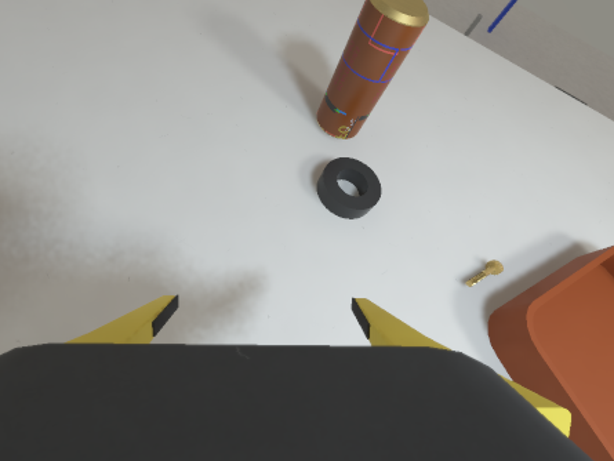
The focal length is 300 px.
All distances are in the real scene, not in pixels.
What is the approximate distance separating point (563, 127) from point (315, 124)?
436 mm

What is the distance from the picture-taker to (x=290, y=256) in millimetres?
256

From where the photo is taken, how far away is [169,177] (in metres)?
0.252

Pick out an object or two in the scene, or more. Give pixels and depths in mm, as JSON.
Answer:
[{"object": "can", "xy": [371, 57], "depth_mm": 249}, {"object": "bolt", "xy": [489, 268], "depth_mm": 306}]

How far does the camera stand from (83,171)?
0.231 meters

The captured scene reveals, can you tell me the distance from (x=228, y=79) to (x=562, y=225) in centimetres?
43.7

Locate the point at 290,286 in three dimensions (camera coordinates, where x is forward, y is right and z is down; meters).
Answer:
(0.245, -0.015, 0.045)

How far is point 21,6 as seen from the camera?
0.283 metres

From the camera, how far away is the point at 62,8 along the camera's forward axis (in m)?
0.297

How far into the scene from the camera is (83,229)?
21.3 cm

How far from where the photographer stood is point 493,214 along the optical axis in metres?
0.357

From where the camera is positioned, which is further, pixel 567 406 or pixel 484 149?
pixel 484 149

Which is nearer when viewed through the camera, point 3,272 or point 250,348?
point 250,348

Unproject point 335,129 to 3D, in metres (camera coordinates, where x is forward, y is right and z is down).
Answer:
(0.320, 0.030, -0.109)

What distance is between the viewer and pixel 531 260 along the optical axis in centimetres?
34.3

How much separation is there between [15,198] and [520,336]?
0.405m

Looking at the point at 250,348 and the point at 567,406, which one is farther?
the point at 567,406

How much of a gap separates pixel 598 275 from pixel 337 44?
42.8cm
